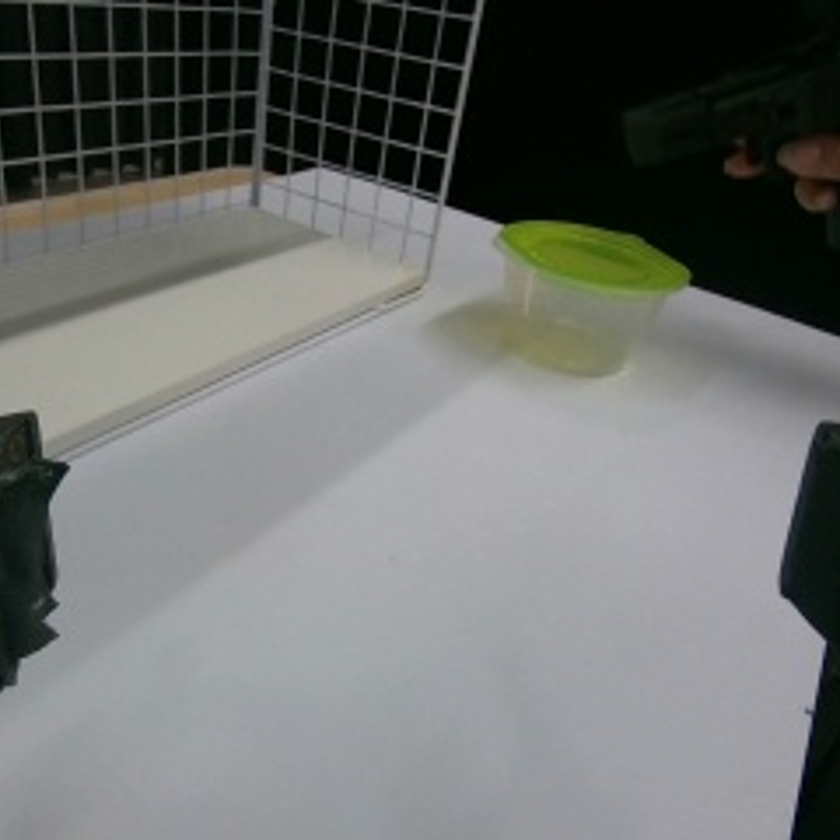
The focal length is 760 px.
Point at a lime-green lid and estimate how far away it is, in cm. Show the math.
Location: (596, 257)
Edges: (497, 241), (687, 273)
Size in the image = √((687 − 497)² + (273 − 241)²) = 193 px
Actual size ≈ 11.1 cm
Distance = focal length × actual size / size in the image = 760 × 11.1 / 193 = 43.7 cm
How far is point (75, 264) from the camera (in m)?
0.432
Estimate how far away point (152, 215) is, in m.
0.543
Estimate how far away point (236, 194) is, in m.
0.626
